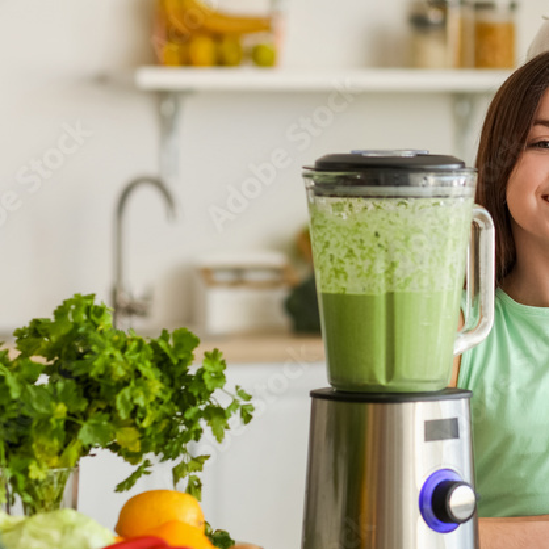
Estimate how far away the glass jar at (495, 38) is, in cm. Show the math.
Edges: (493, 0), (493, 68)
Real size ≈ 16.4 cm
Size in pixels = 68 − 0 = 68 px
Focal length ≈ 2680 px
Depth = focal length × real size / size in pixels = 2680 × 16.4 / 68 = 646.4 cm
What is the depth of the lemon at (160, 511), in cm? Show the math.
Edges: (115, 525), (203, 513)
Real size ≈ 7.8 cm
Size in pixels = √((203 − 115)² + (525 − 513)²) = 89 px
Depth = focal length × real size / size in pixels = 2680 × 7.8 / 89 = 234.9 cm
